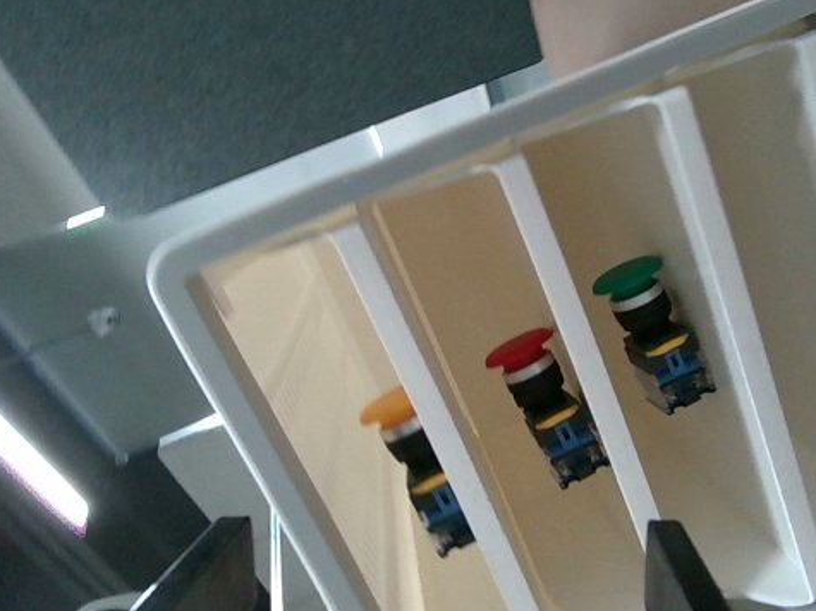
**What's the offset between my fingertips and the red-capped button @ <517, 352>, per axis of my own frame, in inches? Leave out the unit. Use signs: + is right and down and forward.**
[1, -1, 7]

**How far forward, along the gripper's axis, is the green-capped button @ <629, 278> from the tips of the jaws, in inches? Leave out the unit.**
7

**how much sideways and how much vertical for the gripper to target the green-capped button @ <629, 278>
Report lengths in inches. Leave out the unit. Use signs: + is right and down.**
[3, -2]

